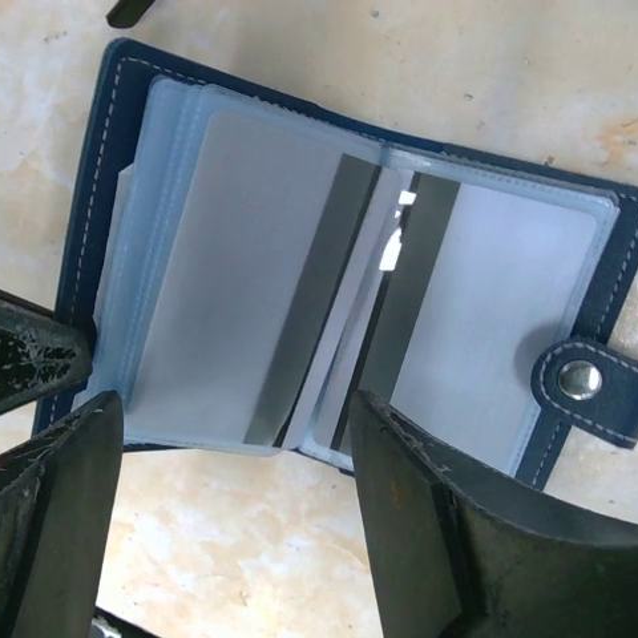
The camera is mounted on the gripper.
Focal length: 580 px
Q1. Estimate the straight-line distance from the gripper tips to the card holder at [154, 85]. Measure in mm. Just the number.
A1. 78

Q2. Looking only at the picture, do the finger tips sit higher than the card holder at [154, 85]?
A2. no

